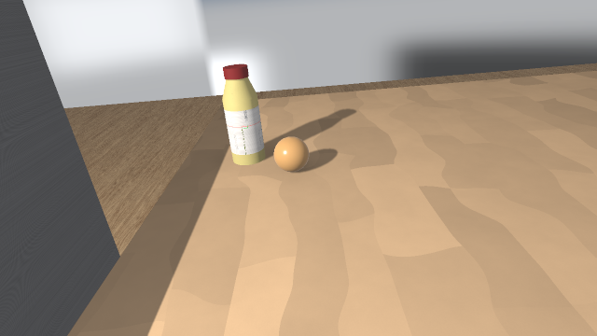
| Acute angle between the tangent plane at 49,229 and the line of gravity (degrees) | 0 |
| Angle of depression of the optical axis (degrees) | 26 |
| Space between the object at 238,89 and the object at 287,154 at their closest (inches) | 1.3 |
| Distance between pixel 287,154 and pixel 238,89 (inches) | 4.0 |
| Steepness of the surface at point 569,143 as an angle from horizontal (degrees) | 0 |
